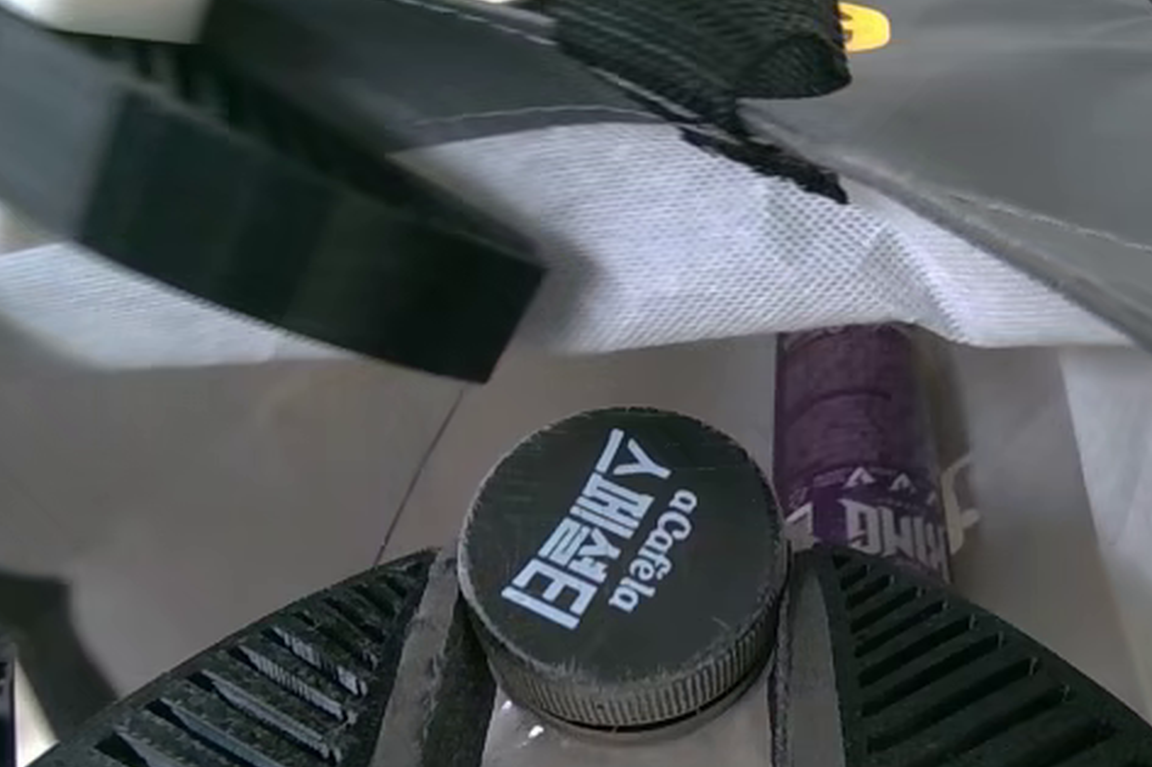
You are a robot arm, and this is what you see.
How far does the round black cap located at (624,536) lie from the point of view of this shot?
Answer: 10.9 cm
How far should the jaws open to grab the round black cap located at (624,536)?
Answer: 3.6 cm
